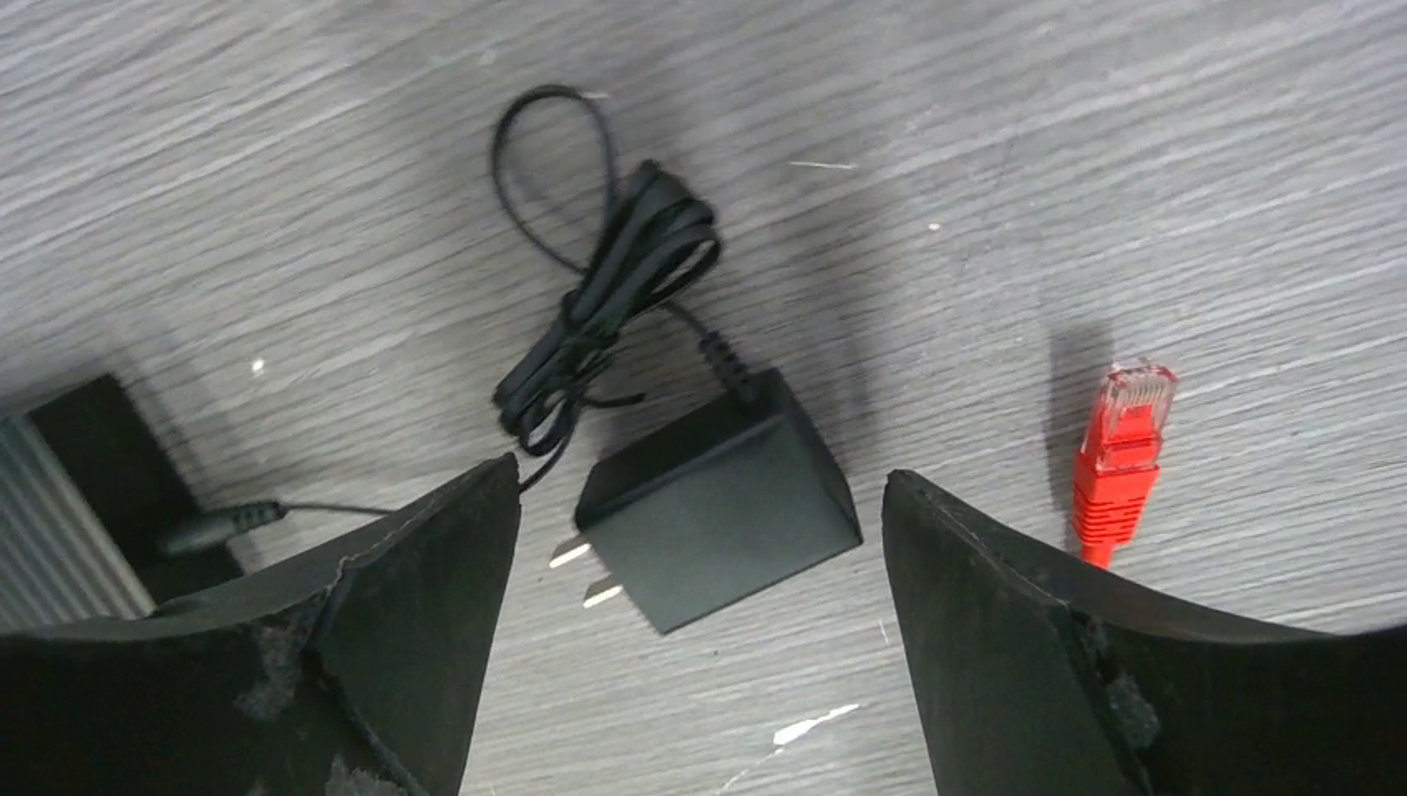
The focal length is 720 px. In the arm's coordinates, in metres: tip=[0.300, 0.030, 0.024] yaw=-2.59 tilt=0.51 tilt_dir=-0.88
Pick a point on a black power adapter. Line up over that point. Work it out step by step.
Black power adapter: pixel (715, 509)
Where the gripper would land: (692, 481)
Gap right in the picture ≈ 0.005 m
Gap up in the picture ≈ -0.002 m
Picture right, in the arm's axes = (cos(yaw), sin(yaw)) = (cos(-2.59), sin(-2.59)) = (-0.852, -0.524)
Picture up, in the arm's axes = (-sin(yaw), cos(yaw)) = (0.524, -0.852)
Move = gap right × picture right + gap up × picture up = 0.005 × (-0.852, -0.524) + (-0.002) × (0.524, -0.852) = (-0.005, -0.001) m
New position = tip + move = (0.300, 0.030) + (-0.005, -0.001) = (0.295, 0.029) m
Length of the move = √((-0.005)² + (-0.001)²) = 0.005 m
Lined up before moving (within 0.02 m)? 0.005 < 0.02, so yes
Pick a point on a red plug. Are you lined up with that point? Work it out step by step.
Red plug: pixel (1115, 460)
Where the gripper would land: (692, 481)
Gap right in the picture ≈ 0.085 m
Gap up in the picture ≈ 0.007 m
Picture right, in the arm's axes = (cos(yaw), sin(yaw)) = (cos(-2.59), sin(-2.59)) = (-0.852, -0.524)
Picture up, in the arm's axes = (-sin(yaw), cos(yaw)) = (0.524, -0.852)
Move = gap right × picture right + gap up × picture up = 0.085 × (-0.852, -0.524) + 0.007 × (0.524, -0.852) = (-0.069, -0.051) m
New position = tip + move = (0.300, 0.030) + (-0.069, -0.051) = (0.231, -0.021) m
Length of the move = √((-0.069)² + (-0.051)²) = 0.086 m
Lined up (within 0.02 m)? 0.086 ≥ 0.02, so no
